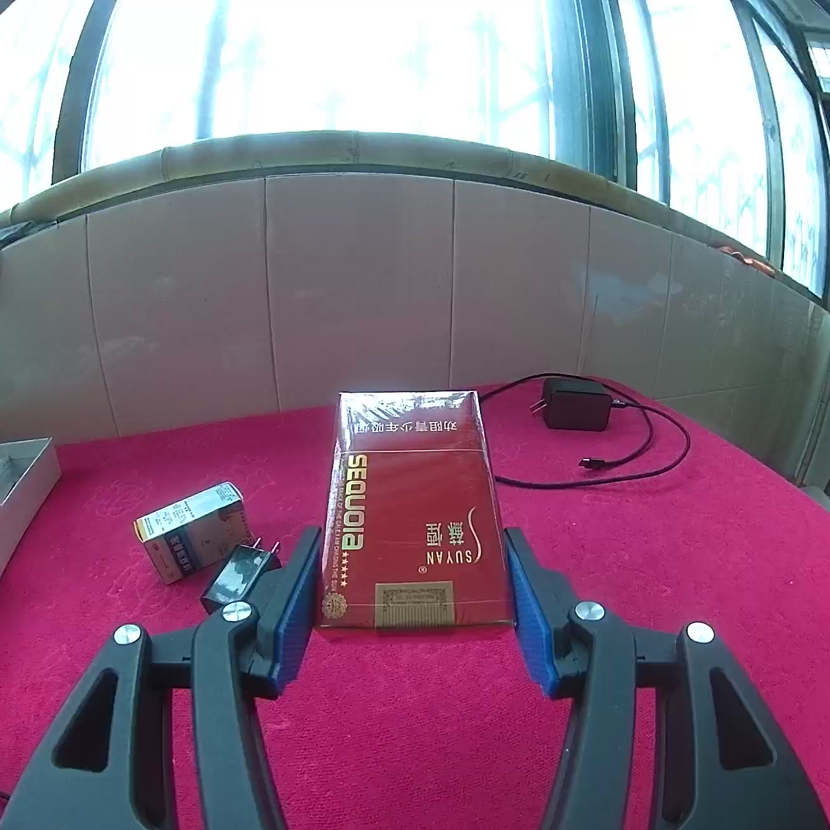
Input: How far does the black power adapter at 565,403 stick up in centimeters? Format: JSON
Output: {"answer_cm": 4.1}
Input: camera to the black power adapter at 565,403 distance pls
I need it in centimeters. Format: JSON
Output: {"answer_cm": 36.1}
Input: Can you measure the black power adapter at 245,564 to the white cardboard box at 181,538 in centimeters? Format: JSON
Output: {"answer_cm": 4.4}
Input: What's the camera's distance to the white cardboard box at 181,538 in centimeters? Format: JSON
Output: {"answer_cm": 19.1}
